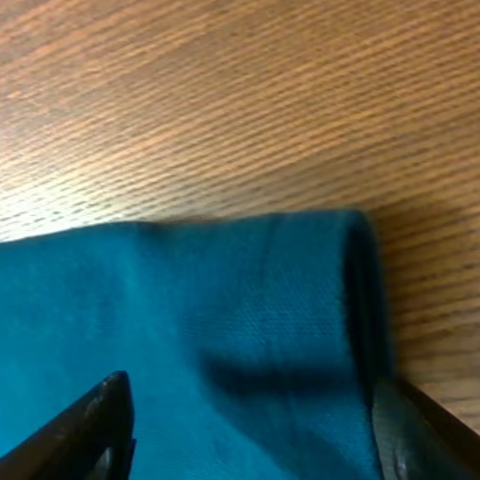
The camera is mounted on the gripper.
Q1. Say how the jaws should travel, in their own frame, to arrive at the blue fabric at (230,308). Roughly is fine.
A1. 1 cm left, 1 cm up and 2 cm forward.

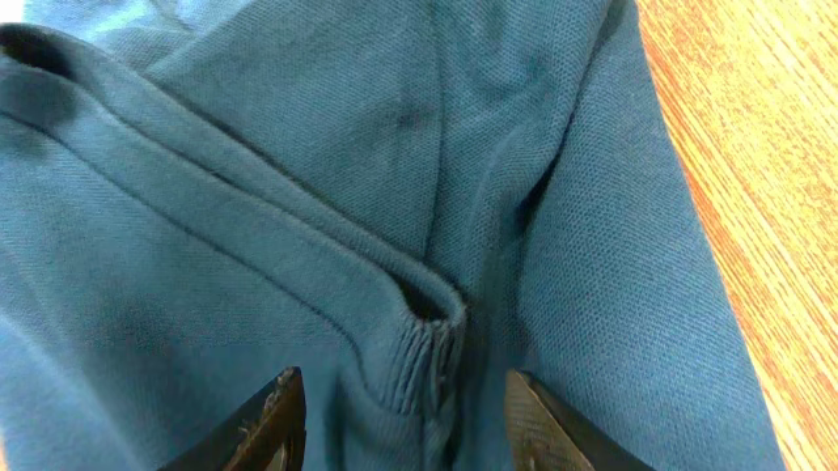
Q2. Say how the jaws should travel, in their own frame, to arrive at the blue fabric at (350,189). Roughly is fine.
A2. 2 cm left, 3 cm up and 4 cm forward.

